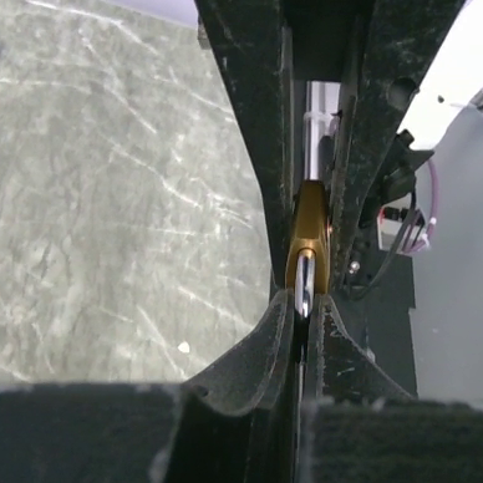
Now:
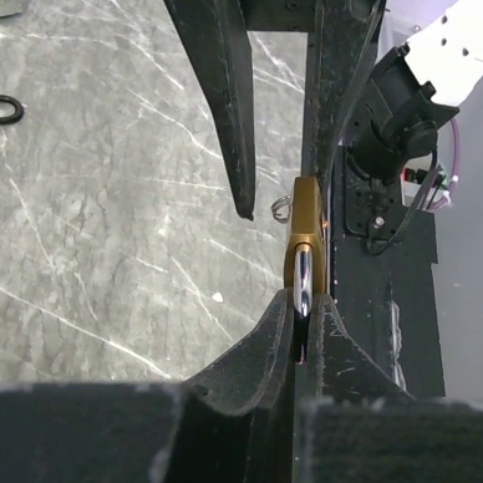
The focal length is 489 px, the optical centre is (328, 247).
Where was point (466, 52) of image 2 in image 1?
[441, 100]
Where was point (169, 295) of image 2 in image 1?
[133, 346]
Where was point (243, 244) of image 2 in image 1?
[213, 291]
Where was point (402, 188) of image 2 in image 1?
[379, 231]
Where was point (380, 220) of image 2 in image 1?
[355, 265]
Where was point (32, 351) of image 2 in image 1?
out of view
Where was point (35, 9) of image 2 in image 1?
[8, 54]
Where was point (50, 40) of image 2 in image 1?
[21, 85]
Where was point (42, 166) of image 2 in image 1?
[5, 212]
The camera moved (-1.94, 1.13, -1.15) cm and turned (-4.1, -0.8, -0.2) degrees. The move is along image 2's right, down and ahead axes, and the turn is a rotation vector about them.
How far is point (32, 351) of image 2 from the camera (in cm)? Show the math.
In image 1: out of view, so can't triangulate
Depth by eye ≈ 37.3 cm
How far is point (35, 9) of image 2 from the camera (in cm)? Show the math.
In image 1: (8, 54)
Lens distortion: small
With the camera's turn undone = (8, 54) rotated by (4.1, 0.8, 0.2) degrees = (9, 13)
Shift in x = 9 - 35 = -26 px
Pixels from centre = 9 - 328 = -319 px
Depth = (focal length × move right - pixels from centre × move ahead) / shift = (489 × (-1.94) - (-319) × (-1.15)) / (-26) = (-948.66 - 366.85) / (-26) = -1315.51 / (-26) = 50.6 cm
